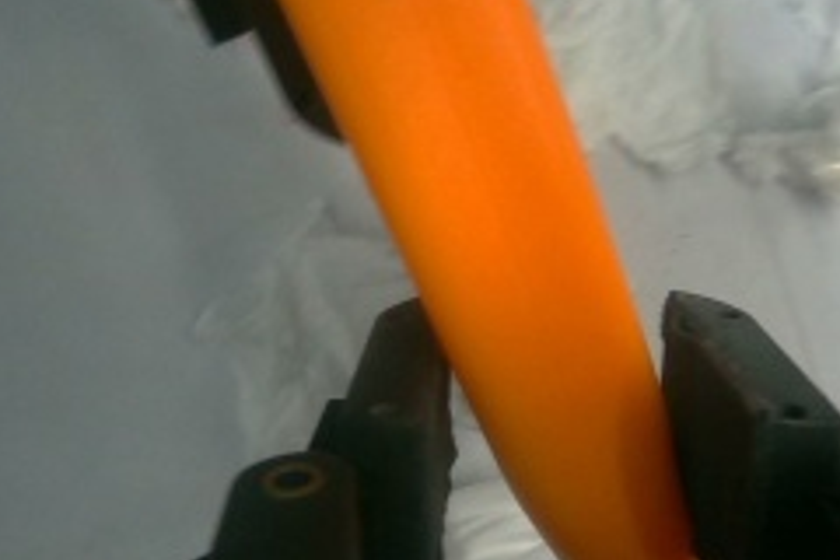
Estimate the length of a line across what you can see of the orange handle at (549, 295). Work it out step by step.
Real span ≈ 2.0 cm
Edges: (447, 344), (617, 263)
Span in the image = √((617 - 447)² + (344 - 263)²) = 188 px
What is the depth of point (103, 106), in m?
0.163
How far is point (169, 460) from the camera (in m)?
0.154
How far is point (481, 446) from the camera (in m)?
0.164
